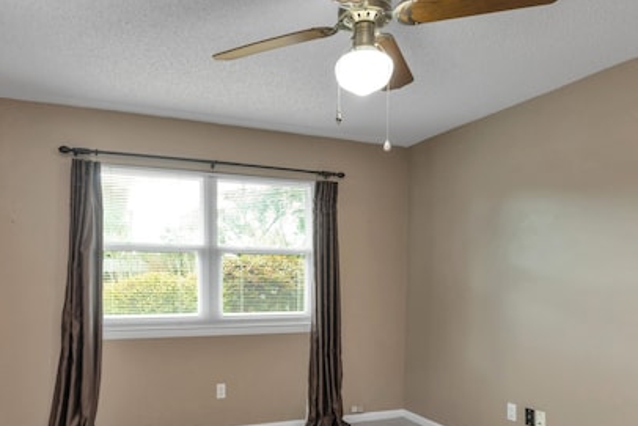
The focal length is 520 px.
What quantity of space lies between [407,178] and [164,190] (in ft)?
7.18

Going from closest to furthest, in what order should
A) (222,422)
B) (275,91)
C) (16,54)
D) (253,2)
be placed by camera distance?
(253,2)
(16,54)
(275,91)
(222,422)

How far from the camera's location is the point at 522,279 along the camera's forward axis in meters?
3.50

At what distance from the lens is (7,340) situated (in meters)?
3.59

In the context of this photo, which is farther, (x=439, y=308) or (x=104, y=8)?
(x=439, y=308)

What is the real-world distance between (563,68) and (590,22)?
0.57 metres

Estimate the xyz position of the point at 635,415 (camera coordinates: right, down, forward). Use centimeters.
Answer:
(172, 110, 267)

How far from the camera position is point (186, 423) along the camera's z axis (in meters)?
3.97

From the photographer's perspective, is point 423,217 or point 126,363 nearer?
point 126,363

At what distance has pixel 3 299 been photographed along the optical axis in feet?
11.8

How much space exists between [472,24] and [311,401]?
10.3 feet

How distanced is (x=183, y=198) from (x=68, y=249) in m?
0.90

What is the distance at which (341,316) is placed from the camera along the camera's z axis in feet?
14.8

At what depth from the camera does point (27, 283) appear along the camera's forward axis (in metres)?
3.67

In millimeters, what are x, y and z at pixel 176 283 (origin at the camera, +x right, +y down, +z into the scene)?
(-1119, 566, 4081)

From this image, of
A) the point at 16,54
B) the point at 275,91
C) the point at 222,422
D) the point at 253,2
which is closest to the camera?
the point at 253,2

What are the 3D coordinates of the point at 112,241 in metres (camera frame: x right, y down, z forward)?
(-1.55, 0.22, 3.92)

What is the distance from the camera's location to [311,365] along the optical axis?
4283mm

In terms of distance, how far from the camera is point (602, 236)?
2960 millimetres

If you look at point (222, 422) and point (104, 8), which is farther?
point (222, 422)

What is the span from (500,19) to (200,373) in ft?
10.6

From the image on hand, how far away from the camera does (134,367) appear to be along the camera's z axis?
3.86 meters

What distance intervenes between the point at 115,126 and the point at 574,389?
11.9ft
